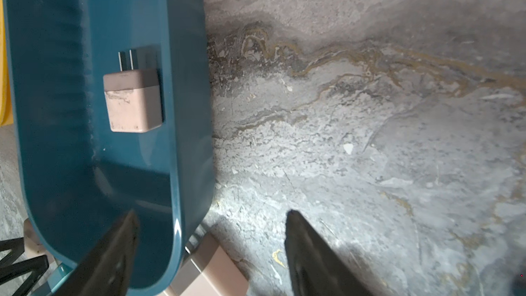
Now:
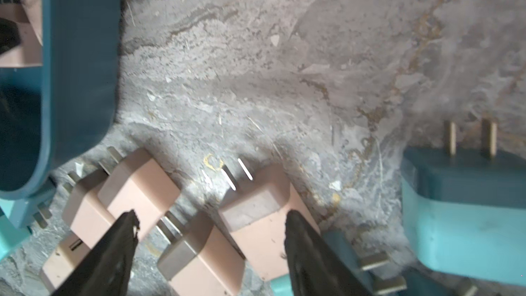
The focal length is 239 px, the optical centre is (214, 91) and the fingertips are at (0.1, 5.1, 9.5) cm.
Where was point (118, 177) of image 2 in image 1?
[191, 269]
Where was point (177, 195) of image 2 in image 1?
[246, 288]
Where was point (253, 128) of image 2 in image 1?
[327, 231]
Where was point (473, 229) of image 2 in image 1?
out of view
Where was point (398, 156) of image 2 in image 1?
[504, 291]
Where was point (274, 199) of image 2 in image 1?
out of view
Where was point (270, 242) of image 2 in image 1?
out of view
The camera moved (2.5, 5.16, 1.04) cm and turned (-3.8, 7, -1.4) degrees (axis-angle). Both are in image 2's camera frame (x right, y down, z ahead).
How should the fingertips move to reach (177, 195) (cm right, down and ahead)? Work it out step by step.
In image 1: (246, 288)
Lens distortion: small, but non-square pixels can throw off triangulation
Depth by eye ≈ 17.0 cm
Right of the camera ≈ -2.6 cm
Down from the camera ≈ 6.9 cm
From the fingertips = (right, down, depth) - fingertips = (-2.6, 6.9, 17.0) - (0.1, 5.1, 9.5) = (-2.7, 1.8, 7.5) cm
Would the fingertips close on that exact spot? no
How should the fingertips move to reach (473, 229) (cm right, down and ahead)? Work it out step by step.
In image 1: out of view, so can't triangulate
Depth by eye ≈ 9.7 cm
Right of the camera ≈ 10.6 cm
Down from the camera ≈ 5.3 cm
From the fingertips = (right, down, depth) - fingertips = (10.6, 5.3, 9.7) - (0.1, 5.1, 9.5) = (10.5, 0.2, 0.2) cm
Would the fingertips close on that exact spot? no
